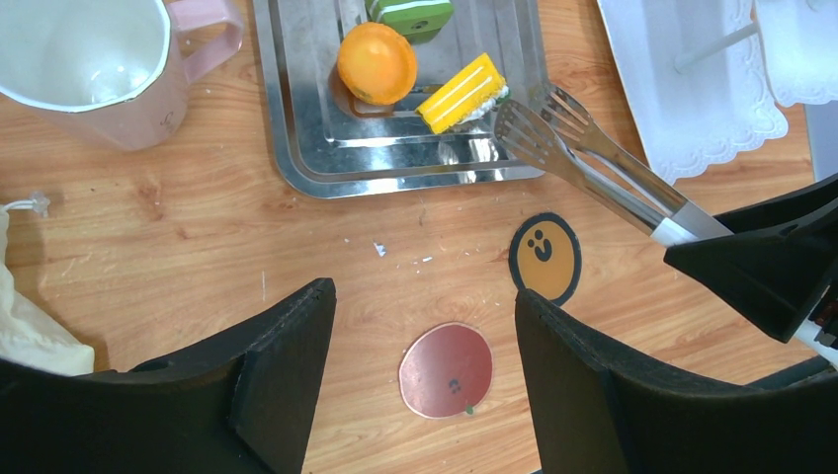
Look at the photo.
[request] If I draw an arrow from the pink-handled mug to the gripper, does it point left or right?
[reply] Right.
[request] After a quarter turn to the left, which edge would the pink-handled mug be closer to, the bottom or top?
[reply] Bottom.
